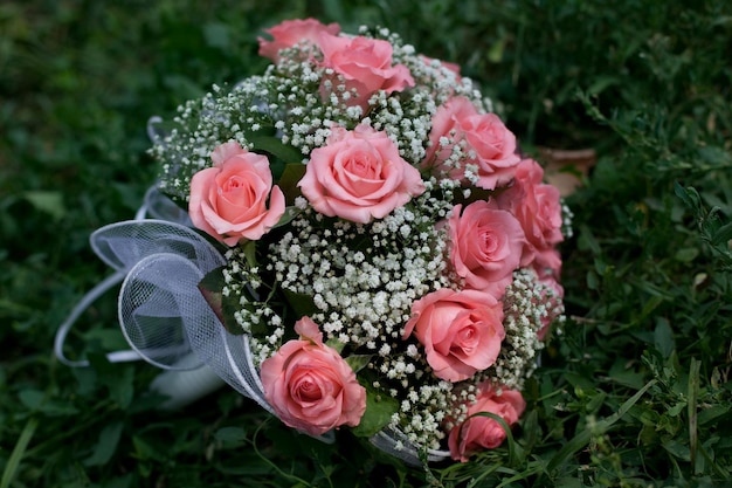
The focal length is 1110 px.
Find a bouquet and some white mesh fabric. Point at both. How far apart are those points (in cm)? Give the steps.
Bouquet: pixel (359, 244), depth ≈ 59.3 cm
White mesh fabric: pixel (173, 302), depth ≈ 61.4 cm
Gap across the image ≈ 10.8 cm
Depth gap = 61.4 − 59.3 = 2.1 cm
Distance = √(gap across the image² + depth gap²) = √(10.8² + 2.1²) = 11.0 cm
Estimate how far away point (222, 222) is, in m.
0.561
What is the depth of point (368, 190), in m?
0.559
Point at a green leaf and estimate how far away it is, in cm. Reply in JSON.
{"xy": [220, 300], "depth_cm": 58.2}
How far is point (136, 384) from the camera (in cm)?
74.5
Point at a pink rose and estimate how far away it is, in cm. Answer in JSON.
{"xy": [359, 176], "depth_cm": 56.1}
